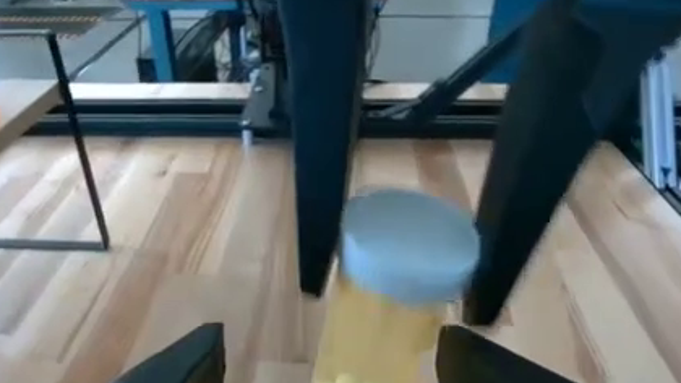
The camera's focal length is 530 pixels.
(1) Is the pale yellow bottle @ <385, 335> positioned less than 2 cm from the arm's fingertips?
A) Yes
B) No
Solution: A) Yes
